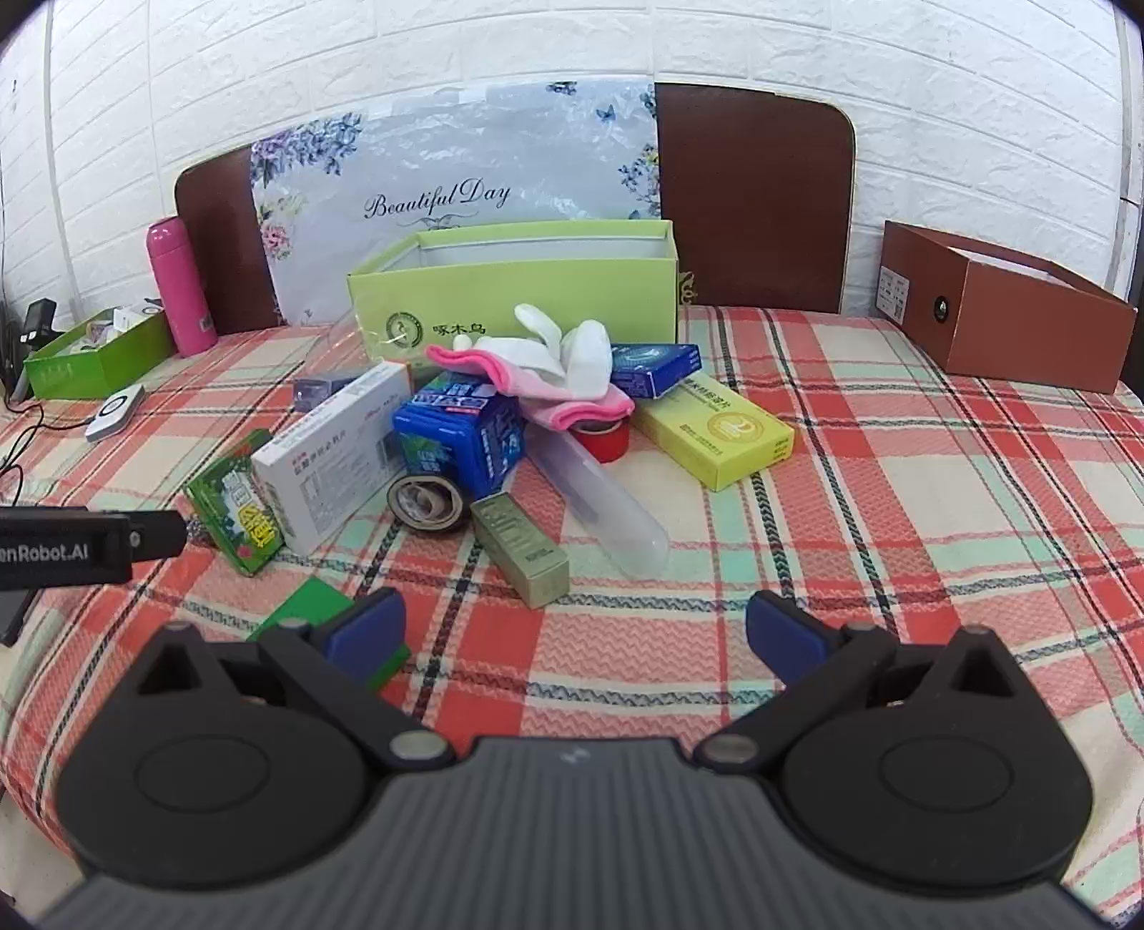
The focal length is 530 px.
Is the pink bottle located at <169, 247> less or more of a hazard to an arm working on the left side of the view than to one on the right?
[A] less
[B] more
B
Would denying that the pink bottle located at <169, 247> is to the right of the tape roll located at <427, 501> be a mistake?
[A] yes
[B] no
B
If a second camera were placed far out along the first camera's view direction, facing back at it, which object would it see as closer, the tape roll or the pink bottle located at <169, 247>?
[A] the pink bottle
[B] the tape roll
A
